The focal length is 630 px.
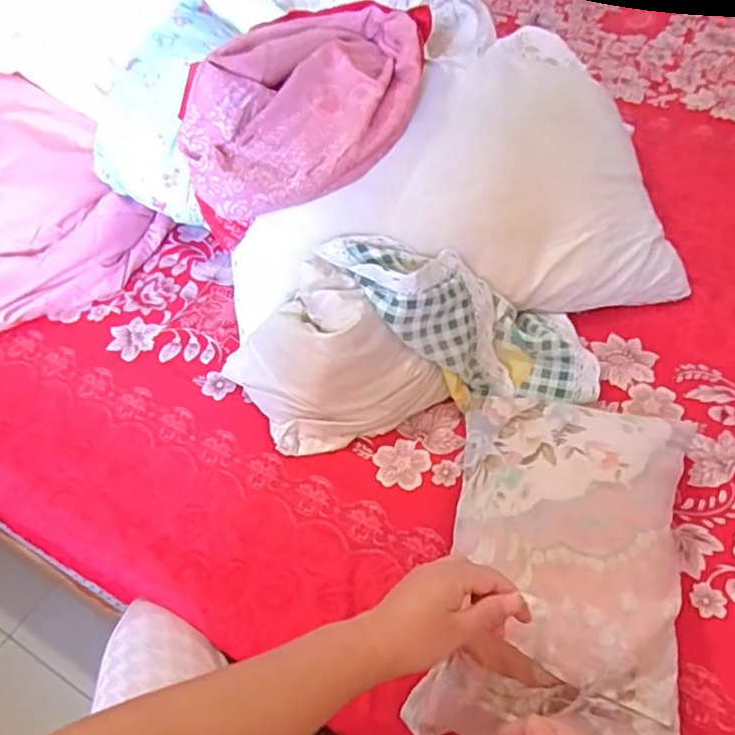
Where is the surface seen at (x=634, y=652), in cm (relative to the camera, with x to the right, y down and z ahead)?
(23.2, 24.8, 54.5)

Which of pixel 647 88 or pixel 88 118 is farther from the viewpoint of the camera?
pixel 647 88

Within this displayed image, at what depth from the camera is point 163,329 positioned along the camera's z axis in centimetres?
92.6

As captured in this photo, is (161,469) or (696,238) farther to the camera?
(696,238)

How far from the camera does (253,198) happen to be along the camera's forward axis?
75.3cm

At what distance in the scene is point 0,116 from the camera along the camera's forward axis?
0.957 m

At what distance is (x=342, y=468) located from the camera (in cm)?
77.5

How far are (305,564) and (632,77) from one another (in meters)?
1.171

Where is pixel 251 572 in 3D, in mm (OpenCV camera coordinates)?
(-126, 224, 677)

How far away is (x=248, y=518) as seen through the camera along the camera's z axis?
72.8 centimetres

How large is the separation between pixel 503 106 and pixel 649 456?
19.55 inches

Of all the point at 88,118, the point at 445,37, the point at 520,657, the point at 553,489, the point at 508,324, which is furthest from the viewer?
the point at 445,37

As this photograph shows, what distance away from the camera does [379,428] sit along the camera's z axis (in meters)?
0.799

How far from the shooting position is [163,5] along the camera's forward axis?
1017 mm

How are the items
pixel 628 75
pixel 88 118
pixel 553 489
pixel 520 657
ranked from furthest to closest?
pixel 628 75 > pixel 88 118 > pixel 553 489 > pixel 520 657

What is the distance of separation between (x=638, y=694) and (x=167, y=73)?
3.205 ft

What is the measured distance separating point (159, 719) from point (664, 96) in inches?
52.84

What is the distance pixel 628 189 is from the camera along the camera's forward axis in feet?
2.973

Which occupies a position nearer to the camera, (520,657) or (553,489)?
(520,657)

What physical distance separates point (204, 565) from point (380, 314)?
34.5 cm

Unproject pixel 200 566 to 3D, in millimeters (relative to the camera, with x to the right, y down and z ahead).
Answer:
(-183, 220, 685)

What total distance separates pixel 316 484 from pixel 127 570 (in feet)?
0.763

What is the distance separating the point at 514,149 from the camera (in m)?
0.838
